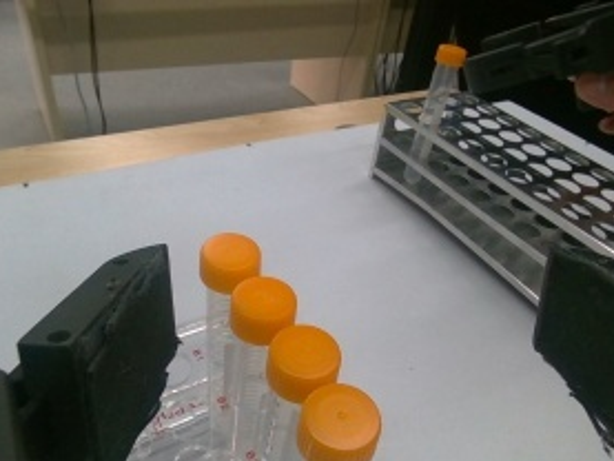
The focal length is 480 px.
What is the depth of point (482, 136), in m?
0.378
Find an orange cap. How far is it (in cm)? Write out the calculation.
Location: (340, 417)
Edge pixels: (299, 423), (378, 436)
Apparent size = √((378 − 299)² + (436 − 423)²) = 80 px
Actual size ≈ 1.9 cm
Distance from the camera = focal length × actual size ÷ apparent size = 480 × 1.9 ÷ 80 = 11.4 cm
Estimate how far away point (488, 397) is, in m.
0.278
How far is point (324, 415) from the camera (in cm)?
12.0
